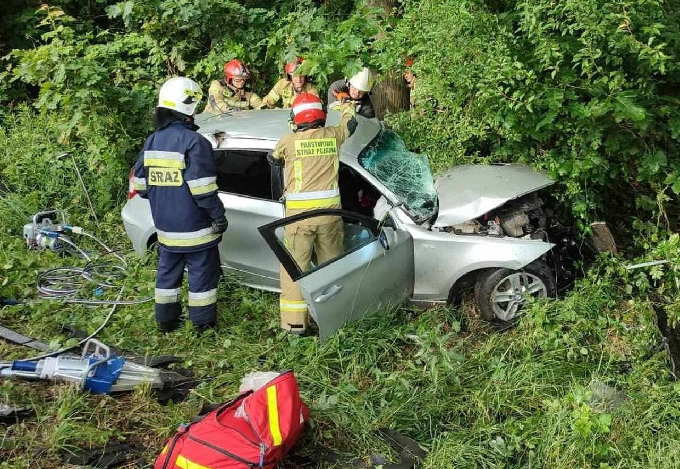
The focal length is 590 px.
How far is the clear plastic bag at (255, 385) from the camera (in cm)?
357.6
